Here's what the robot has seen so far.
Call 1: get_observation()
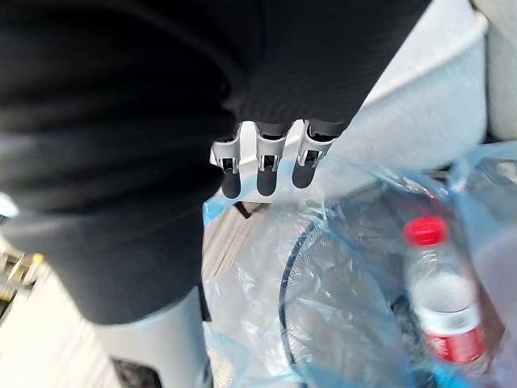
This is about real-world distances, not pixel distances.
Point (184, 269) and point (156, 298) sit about 1.0 cm from each other.
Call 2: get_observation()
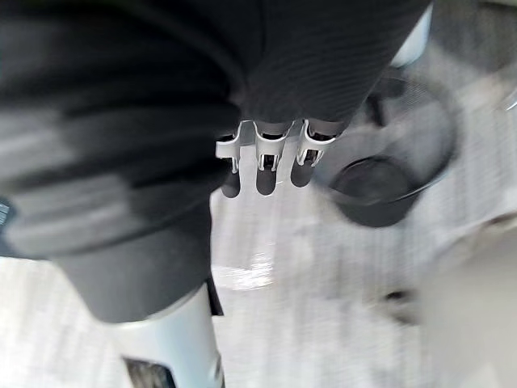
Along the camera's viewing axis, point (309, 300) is 56.0 cm out.
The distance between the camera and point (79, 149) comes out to 4.3 cm.
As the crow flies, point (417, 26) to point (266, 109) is 50.0 cm.
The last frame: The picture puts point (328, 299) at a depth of 54.5 cm.
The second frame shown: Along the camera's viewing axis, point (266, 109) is 8.0 cm out.
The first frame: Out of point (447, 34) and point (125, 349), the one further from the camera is point (447, 34).
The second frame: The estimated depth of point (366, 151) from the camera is 57.5 cm.
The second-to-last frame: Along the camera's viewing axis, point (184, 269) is 6.7 cm out.
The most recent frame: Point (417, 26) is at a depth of 40.3 cm.
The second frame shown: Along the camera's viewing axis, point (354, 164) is 56.8 cm out.
